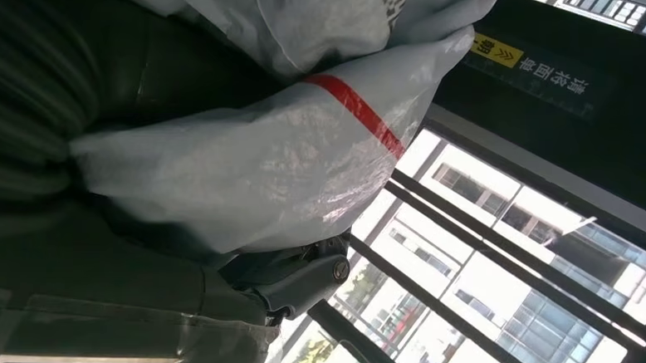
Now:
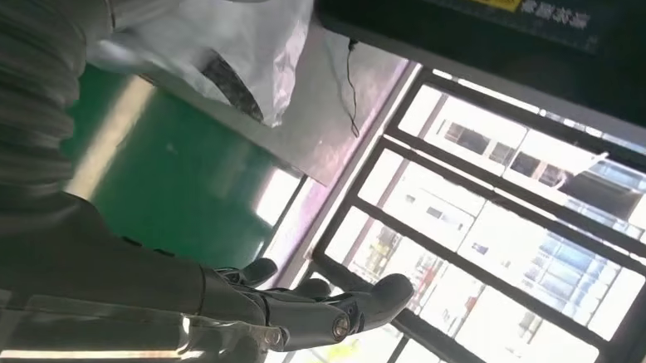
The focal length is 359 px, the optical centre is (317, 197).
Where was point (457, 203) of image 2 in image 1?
[445, 248]
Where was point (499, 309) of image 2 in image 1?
[477, 361]
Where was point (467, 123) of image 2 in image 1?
[463, 171]
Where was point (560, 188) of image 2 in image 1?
[547, 246]
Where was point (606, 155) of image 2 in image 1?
[594, 219]
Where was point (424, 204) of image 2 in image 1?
[413, 245]
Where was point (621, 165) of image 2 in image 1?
[609, 231]
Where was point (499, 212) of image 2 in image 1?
[486, 263]
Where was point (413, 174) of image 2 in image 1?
[405, 215]
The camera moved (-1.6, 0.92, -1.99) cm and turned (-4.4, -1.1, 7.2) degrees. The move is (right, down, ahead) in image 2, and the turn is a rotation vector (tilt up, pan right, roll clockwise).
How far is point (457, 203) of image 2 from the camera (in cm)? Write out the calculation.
In image 1: (445, 248)
Lens distortion: small
Without the rotation = (445, 248) rotated by (4.4, 1.1, -7.2) degrees = (456, 204)
Parallax in x = 456 − 457 = -1 px, too small to triangulate
Depth by eye ≈ 230.4 cm
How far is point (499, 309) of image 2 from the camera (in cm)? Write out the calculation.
In image 1: (477, 361)
Lens distortion: small
Without the rotation = (477, 361) rotated by (4.4, 1.1, -7.2) degrees = (498, 309)
Parallax in x = 498 − 499 = -1 px, too small to triangulate
Depth by eye ≈ 210.8 cm
